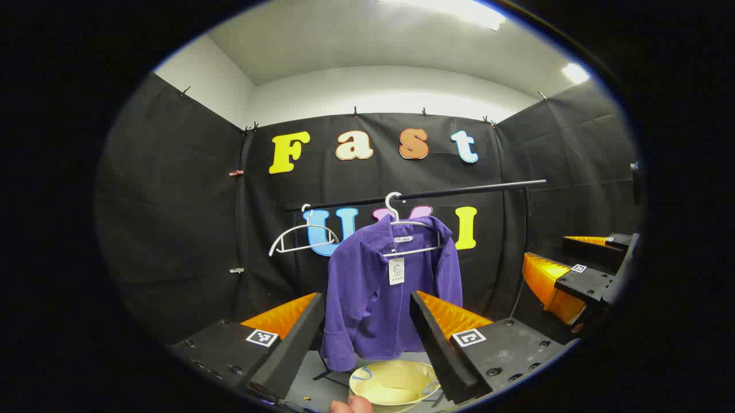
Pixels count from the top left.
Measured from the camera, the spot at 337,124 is 112.9 cm away.
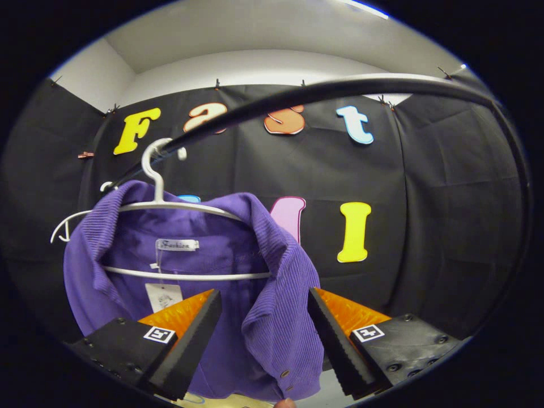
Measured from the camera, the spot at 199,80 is 86.7 cm away.
